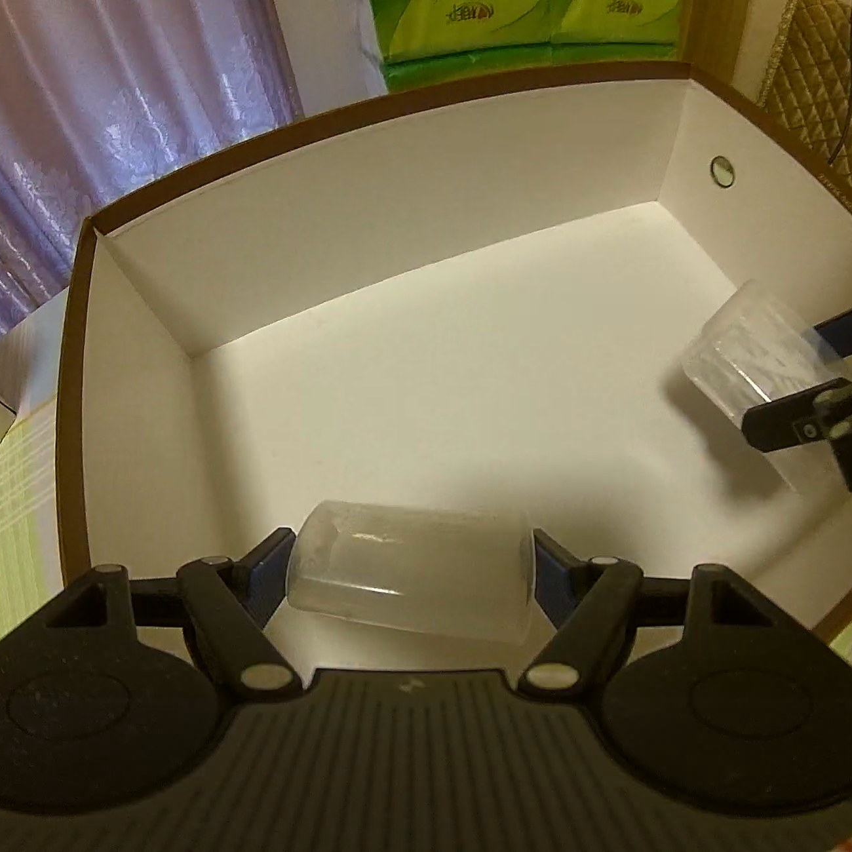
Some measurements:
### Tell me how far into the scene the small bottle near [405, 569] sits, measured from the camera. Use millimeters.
roughly 122 mm

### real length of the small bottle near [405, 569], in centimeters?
roughly 6.5 cm

